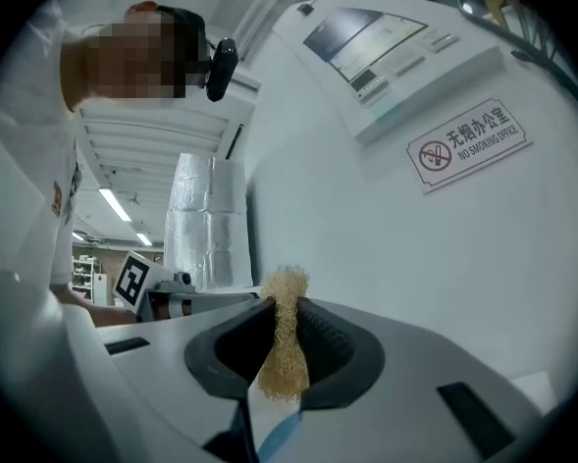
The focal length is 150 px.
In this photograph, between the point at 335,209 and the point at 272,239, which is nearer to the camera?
the point at 335,209

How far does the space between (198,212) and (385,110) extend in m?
0.714

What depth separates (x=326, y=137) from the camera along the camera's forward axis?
0.415 m

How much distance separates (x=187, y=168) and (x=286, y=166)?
1.589ft

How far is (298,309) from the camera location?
3.89 inches

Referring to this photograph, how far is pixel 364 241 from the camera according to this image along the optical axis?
32.1cm

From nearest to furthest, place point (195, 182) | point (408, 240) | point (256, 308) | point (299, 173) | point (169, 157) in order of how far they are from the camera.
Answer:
point (256, 308)
point (408, 240)
point (299, 173)
point (195, 182)
point (169, 157)

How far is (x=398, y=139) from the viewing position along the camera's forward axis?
0.822ft

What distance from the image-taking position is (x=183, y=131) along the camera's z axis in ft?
4.152

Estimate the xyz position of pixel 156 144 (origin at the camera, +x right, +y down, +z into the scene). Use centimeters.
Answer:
(-164.2, -106.3, 128.5)

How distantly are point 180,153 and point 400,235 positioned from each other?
7.642 feet

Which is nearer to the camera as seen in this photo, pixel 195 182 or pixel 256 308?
pixel 256 308

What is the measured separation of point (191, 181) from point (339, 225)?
66.2 centimetres

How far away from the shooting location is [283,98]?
0.650 m

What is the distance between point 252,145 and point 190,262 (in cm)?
85.1

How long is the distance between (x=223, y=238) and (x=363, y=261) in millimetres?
536

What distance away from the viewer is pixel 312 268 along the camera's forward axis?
44.2 centimetres

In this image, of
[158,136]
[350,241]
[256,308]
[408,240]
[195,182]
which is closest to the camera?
[256,308]

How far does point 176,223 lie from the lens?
515 mm

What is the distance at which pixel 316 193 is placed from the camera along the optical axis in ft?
1.464

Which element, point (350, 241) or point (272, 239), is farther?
point (272, 239)

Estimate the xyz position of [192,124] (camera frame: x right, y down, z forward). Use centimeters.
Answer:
(-105.4, -117.3, 122.0)

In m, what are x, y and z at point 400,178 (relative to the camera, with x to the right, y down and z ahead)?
(0.234, -0.109, 0.257)
